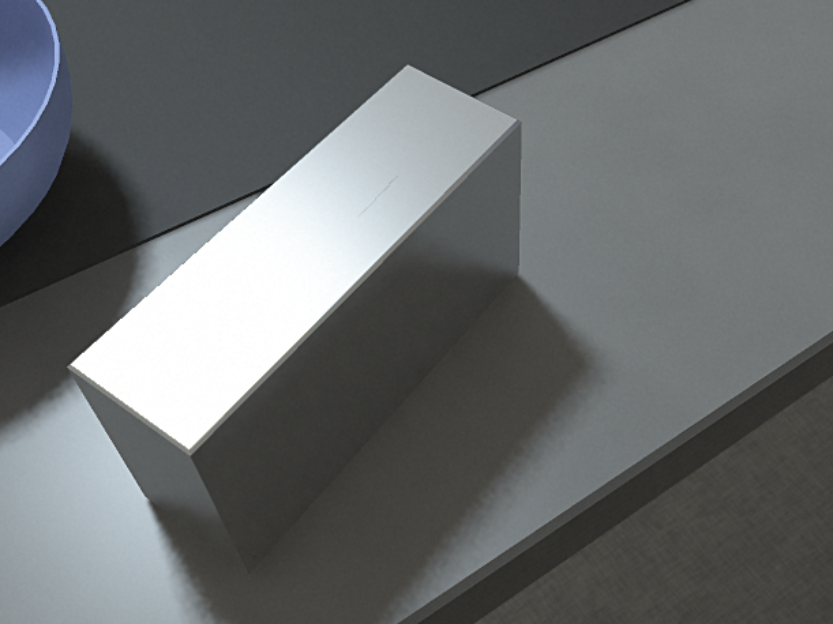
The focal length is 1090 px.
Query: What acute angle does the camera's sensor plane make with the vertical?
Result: 54 deg
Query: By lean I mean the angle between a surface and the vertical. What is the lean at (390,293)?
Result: 0 deg
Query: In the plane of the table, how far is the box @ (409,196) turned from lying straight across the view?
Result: 52 deg
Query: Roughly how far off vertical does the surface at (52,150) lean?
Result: 12 deg
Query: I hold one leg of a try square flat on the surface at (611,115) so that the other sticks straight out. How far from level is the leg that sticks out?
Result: 90 deg
